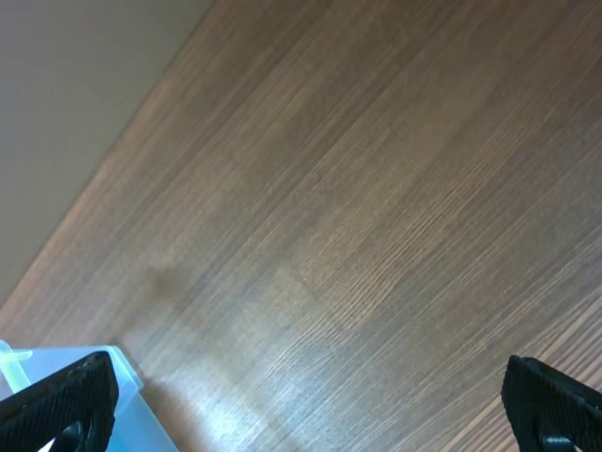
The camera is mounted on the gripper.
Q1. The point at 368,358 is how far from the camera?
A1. 14.5 inches.

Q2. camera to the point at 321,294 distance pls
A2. 15.5 inches.

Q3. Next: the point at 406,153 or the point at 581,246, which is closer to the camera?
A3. The point at 581,246.

